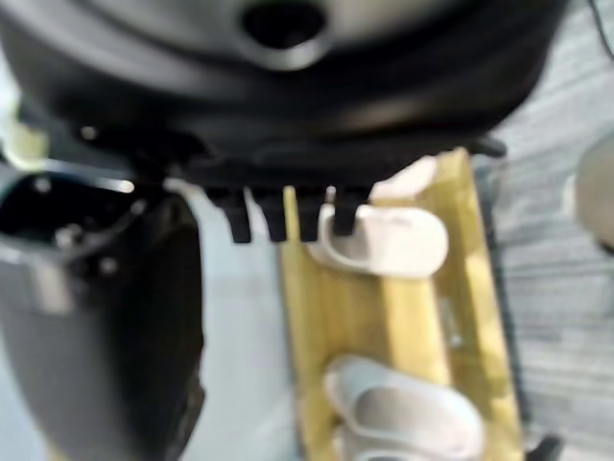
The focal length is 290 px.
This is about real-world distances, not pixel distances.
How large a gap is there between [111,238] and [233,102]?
1.66 inches

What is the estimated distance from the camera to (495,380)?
0.459m

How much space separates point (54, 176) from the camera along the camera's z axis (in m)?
0.069

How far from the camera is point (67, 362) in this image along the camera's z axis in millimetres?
71

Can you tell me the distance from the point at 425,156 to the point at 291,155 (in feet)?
0.096

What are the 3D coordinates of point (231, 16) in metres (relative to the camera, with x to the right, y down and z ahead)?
(-0.010, -0.032, 0.040)

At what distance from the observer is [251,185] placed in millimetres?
81

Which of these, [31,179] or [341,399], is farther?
[341,399]

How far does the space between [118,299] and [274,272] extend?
50.4 centimetres

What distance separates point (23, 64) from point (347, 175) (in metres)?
0.064

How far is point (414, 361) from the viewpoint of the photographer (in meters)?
0.400

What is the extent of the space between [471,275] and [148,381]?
0.511m

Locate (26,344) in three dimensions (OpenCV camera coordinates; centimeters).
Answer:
(-6.8, 2.6, 7.0)

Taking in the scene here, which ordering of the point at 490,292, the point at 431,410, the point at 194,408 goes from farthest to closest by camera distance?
the point at 490,292 > the point at 431,410 > the point at 194,408

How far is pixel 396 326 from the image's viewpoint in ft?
1.391

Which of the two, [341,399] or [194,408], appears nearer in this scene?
[194,408]

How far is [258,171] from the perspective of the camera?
0.071 meters

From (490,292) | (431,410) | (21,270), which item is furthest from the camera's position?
(490,292)

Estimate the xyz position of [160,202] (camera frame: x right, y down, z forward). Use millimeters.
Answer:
(-38, -10, 76)

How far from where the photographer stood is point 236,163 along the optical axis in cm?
6.6

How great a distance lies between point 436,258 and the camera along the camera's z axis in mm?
351

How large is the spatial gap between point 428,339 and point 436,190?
269mm

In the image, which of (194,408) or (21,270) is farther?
(194,408)
